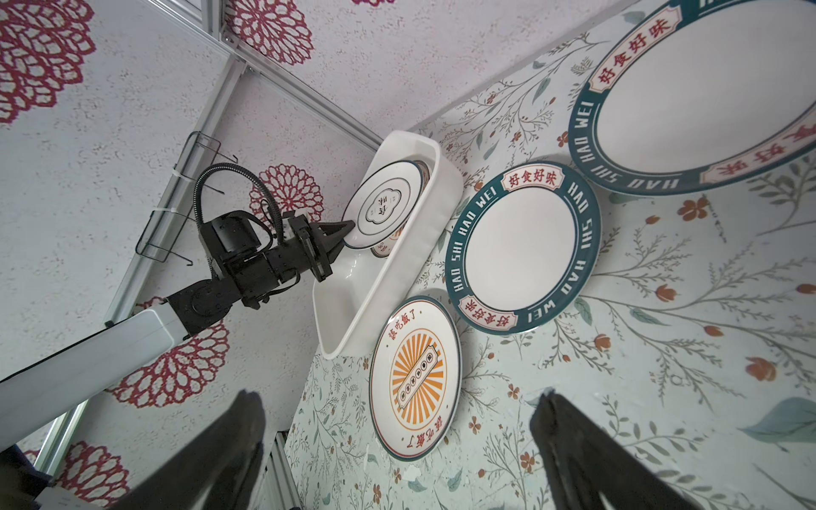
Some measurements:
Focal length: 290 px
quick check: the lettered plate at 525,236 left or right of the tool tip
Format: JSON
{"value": "right"}
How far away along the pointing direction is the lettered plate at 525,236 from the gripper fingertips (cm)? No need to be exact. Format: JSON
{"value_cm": 21}
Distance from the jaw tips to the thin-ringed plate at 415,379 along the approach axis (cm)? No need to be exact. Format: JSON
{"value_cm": 19}
